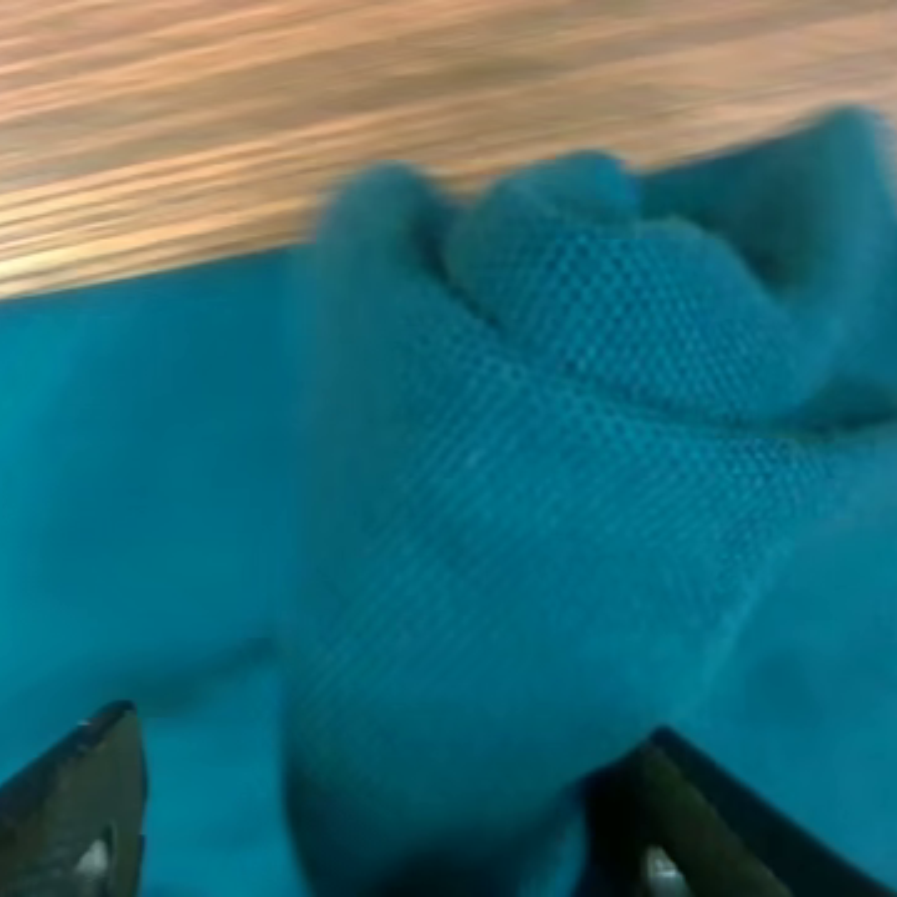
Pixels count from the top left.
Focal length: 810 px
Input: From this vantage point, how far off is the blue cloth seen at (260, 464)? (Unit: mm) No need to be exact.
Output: 154mm.
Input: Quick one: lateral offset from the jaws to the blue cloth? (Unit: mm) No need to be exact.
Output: 25mm to the left.
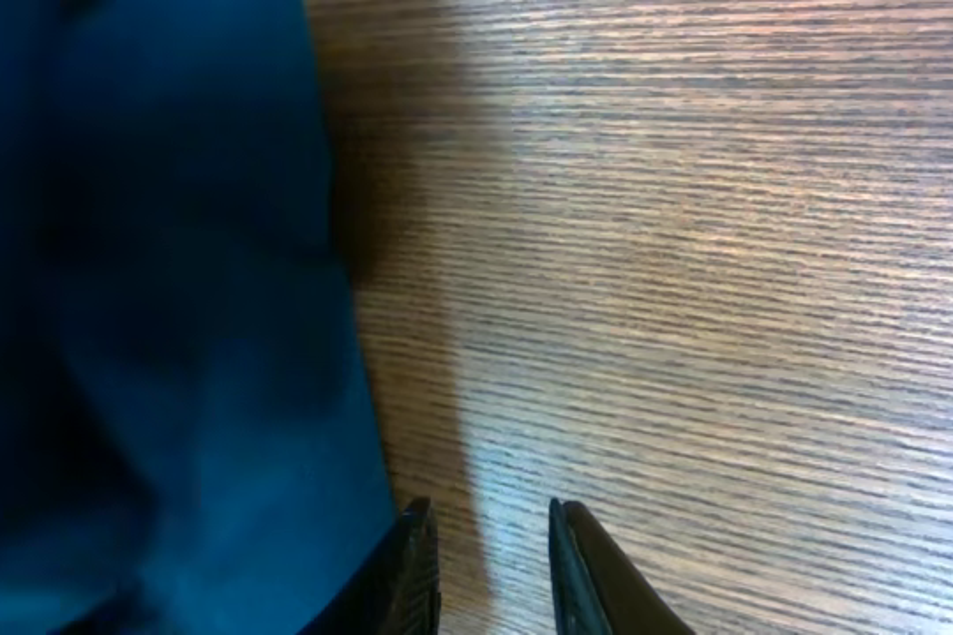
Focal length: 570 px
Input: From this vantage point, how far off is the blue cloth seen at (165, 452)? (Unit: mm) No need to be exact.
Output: 156mm.
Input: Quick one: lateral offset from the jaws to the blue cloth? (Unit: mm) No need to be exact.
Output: 94mm to the left.
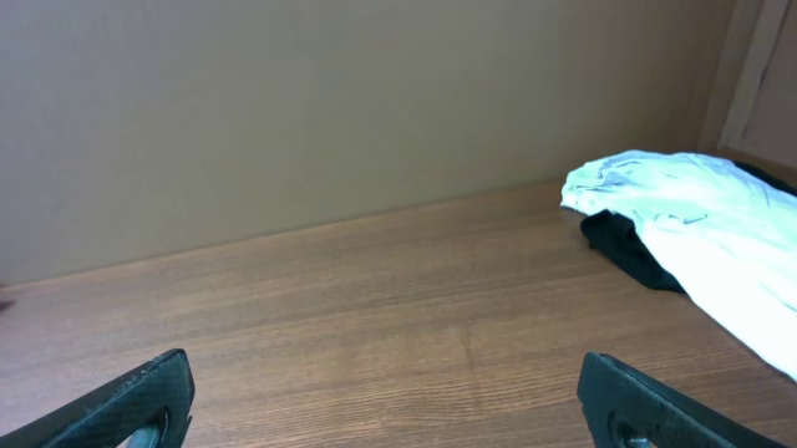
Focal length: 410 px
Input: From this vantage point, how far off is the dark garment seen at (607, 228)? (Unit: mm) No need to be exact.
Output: 449mm.
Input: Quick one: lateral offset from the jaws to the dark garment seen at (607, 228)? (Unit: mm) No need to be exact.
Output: 235mm to the right.
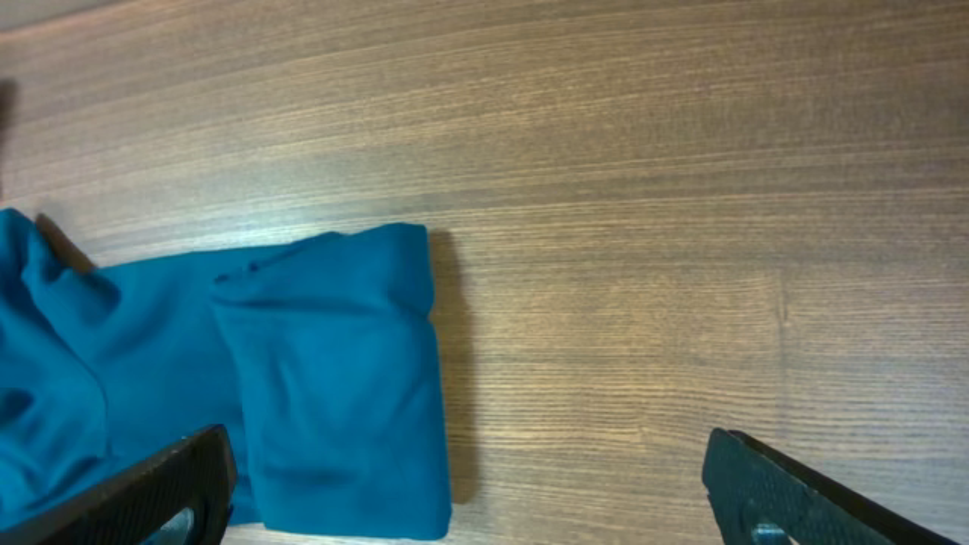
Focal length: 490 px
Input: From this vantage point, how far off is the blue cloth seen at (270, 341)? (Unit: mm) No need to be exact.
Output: 321mm.
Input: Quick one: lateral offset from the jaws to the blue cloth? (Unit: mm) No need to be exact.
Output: 139mm to the left.
